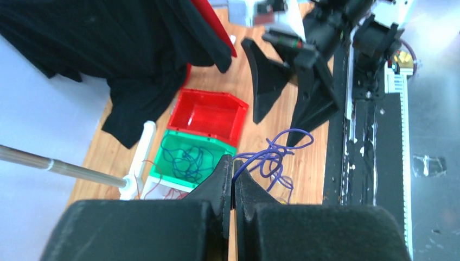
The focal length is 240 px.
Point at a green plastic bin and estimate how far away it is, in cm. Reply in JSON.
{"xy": [179, 141], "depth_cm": 62.8}
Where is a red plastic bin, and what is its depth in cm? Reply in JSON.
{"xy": [210, 112], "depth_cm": 66.5}
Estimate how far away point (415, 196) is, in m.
0.471
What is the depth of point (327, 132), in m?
0.566
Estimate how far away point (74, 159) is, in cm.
69.7
